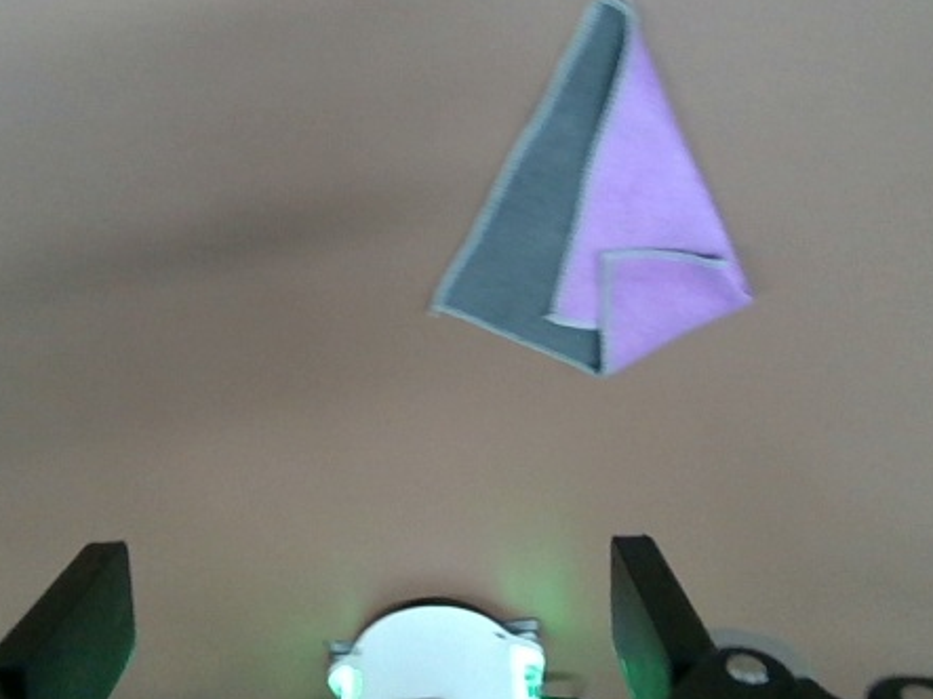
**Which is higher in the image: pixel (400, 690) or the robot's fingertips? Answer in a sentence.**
In the image, the robot's fingertips appear higher than pixel (400, 690).

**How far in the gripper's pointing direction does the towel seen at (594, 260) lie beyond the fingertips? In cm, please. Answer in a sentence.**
The towel seen at (594, 260) lies ahead of the gripper tips, along the gripper axis, by 40.1 cm.

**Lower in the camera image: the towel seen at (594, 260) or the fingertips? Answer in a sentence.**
The fingertips are lower in the camera image.

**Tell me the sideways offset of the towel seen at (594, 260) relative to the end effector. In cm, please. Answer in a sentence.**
Measured left/right from the fingertips, the towel seen at (594, 260) sits 12.9 cm right.

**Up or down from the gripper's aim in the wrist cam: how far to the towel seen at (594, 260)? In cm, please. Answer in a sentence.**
In the gripper frame, the vertical correction needed to align with the towel seen at (594, 260) is 0.9 cm up.

